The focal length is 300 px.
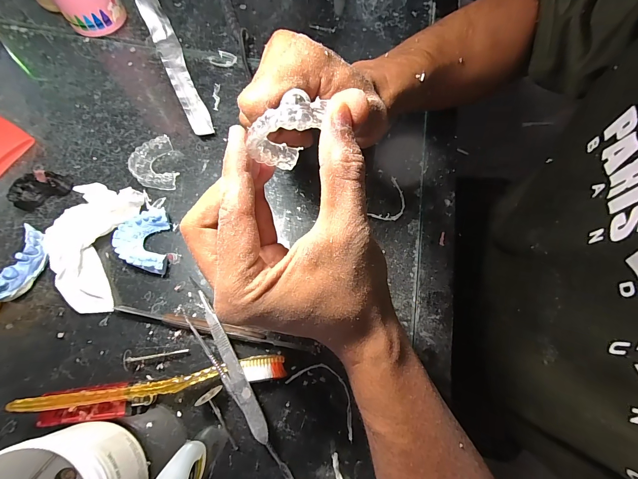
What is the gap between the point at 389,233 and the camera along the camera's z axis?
28.5 centimetres

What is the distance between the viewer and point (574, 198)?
0.254m

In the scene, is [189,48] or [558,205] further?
[189,48]

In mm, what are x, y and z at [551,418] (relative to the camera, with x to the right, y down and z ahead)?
(173, 133, 223)

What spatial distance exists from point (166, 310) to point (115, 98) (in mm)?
241

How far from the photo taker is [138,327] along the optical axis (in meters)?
0.255

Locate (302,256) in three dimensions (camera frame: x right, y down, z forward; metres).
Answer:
(-0.008, 0.008, 0.146)

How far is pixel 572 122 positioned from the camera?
0.281m

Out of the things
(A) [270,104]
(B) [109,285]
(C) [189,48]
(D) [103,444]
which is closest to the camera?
(A) [270,104]

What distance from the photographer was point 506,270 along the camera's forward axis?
1.149 feet

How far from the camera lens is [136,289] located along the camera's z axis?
0.264 meters

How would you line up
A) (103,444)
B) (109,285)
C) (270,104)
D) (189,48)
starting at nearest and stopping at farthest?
(270,104)
(103,444)
(109,285)
(189,48)

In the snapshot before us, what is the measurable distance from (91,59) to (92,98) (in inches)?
2.22

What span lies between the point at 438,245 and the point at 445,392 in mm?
127

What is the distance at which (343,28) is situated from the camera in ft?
1.202

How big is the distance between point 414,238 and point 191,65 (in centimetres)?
31.3

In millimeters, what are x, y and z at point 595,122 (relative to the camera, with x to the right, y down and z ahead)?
(225, -95, 245)

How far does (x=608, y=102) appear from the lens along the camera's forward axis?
233 mm

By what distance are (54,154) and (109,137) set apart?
0.178 ft

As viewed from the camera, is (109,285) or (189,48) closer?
(109,285)

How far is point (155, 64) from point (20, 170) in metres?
0.176

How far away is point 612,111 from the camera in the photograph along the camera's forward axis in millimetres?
227

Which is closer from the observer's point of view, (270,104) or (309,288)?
(309,288)
